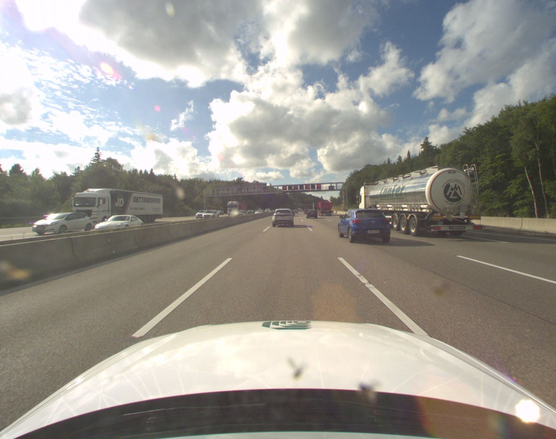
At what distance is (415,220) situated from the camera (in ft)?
52.2

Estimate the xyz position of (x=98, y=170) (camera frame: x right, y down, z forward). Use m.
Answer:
(-34.19, -9.23, 57.06)

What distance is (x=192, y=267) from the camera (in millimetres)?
8188

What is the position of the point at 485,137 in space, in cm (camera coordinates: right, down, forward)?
(3366, -1313, 4752)

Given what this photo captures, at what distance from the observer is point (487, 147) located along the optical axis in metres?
49.2

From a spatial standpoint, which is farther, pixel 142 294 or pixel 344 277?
pixel 344 277

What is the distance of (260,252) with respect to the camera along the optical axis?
10.7m

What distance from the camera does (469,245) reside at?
38.7 feet

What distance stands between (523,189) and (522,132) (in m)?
12.5

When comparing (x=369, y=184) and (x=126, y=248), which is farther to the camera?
(x=369, y=184)

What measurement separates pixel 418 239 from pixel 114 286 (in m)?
12.8

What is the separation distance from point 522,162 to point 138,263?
4764 centimetres

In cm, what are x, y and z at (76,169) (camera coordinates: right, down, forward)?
(-4711, -1153, 7017)

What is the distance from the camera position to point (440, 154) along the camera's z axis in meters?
58.2

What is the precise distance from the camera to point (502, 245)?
11636 millimetres

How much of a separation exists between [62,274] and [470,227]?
15051mm

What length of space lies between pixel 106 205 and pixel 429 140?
6636 centimetres

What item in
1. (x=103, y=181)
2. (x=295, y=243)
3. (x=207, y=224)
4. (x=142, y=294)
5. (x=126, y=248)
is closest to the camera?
(x=142, y=294)

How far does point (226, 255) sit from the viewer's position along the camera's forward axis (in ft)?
33.4

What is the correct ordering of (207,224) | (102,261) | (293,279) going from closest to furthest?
(293,279), (102,261), (207,224)

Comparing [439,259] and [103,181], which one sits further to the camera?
[103,181]

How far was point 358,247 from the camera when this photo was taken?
1166cm

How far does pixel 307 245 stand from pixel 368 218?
276 centimetres
